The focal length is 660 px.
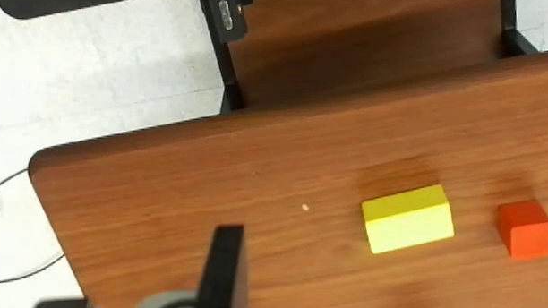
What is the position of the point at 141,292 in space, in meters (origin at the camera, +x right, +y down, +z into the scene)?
(-0.106, 0.111, 0.530)

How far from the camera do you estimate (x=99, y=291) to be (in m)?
0.531

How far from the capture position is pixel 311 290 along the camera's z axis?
0.527 metres

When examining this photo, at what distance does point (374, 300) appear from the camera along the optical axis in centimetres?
53.2

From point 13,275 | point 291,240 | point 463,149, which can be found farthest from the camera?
point 13,275

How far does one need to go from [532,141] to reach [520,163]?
0.75 inches

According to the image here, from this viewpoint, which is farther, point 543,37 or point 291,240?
point 543,37

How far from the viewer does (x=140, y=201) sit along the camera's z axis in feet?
1.604

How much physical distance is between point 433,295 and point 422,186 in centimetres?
10.6

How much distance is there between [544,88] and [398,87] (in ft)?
0.327

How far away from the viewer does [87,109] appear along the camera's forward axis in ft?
4.296

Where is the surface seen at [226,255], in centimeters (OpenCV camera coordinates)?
(-1.0, 2.1, 13.7)

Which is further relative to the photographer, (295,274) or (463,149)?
(295,274)

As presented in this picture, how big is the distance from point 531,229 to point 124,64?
953mm

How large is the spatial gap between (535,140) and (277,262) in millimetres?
215

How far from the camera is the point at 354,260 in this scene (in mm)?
513

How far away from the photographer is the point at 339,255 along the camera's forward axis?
1.673ft

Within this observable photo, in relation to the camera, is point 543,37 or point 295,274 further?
point 543,37

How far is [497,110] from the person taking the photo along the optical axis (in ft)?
1.472

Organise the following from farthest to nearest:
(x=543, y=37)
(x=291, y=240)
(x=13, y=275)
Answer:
(x=13, y=275) > (x=543, y=37) > (x=291, y=240)

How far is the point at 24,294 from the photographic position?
1.538 metres

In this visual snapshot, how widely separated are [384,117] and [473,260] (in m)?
0.148

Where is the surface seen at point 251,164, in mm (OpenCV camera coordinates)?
(-16, 8, 473)
